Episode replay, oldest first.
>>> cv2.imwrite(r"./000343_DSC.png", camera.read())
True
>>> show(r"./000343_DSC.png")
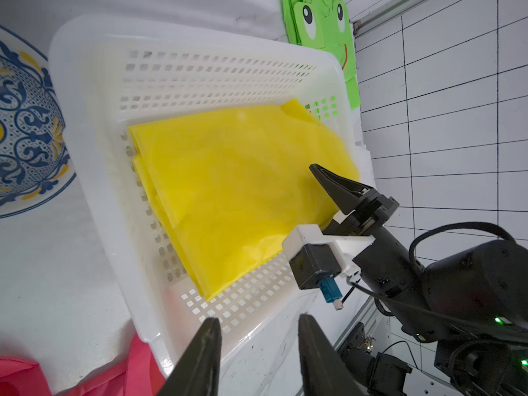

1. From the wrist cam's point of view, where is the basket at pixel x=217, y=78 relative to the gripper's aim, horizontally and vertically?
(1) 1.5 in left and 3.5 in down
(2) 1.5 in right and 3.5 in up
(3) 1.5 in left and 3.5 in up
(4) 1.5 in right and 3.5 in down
(3) 1.5 in left and 3.5 in up
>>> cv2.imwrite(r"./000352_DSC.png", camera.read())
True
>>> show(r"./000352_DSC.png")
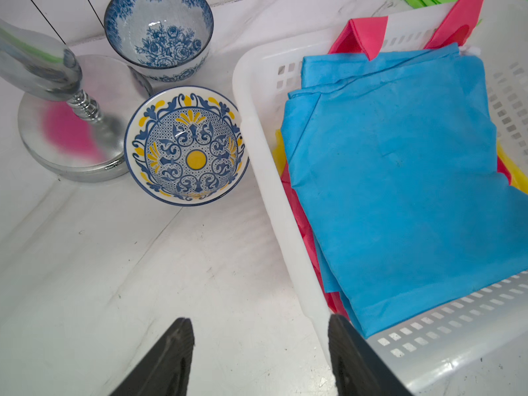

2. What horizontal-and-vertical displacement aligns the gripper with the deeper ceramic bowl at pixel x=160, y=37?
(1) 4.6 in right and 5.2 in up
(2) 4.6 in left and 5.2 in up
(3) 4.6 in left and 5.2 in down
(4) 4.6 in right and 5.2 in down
(2) 4.6 in left and 5.2 in up
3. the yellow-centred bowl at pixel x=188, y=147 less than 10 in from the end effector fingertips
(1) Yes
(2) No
(1) Yes
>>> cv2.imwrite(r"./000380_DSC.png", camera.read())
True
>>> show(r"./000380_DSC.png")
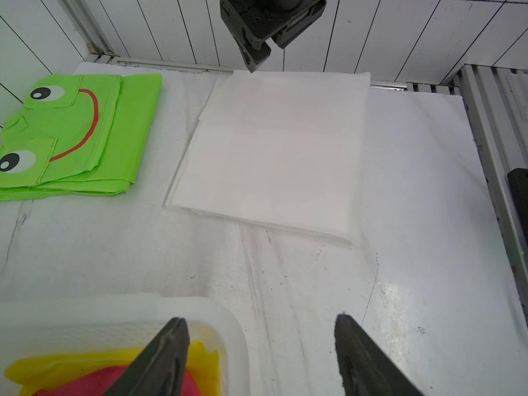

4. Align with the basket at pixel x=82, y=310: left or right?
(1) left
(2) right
(1) left
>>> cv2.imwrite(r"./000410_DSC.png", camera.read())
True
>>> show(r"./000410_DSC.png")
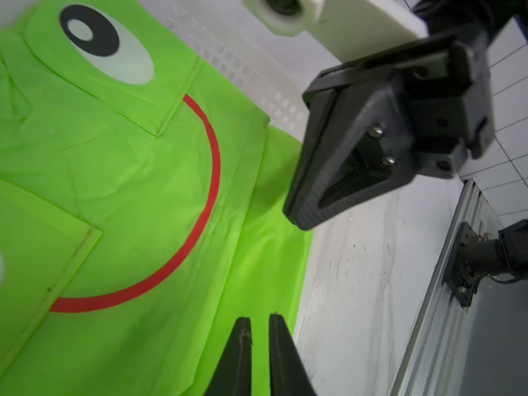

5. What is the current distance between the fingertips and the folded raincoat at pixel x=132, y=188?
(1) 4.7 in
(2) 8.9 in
(1) 4.7 in
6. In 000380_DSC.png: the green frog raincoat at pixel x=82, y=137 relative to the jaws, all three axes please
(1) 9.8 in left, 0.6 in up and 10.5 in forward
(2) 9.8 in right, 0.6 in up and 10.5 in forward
(1) 9.8 in left, 0.6 in up and 10.5 in forward
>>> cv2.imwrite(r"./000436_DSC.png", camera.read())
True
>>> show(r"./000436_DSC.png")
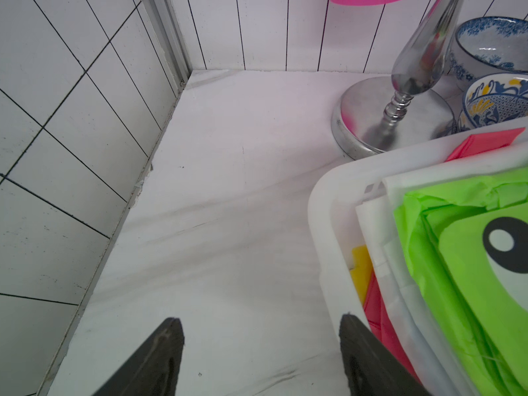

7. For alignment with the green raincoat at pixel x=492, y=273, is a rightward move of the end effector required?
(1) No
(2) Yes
(2) Yes
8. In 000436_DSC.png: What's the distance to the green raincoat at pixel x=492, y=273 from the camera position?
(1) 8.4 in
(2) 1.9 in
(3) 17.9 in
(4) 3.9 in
(4) 3.9 in
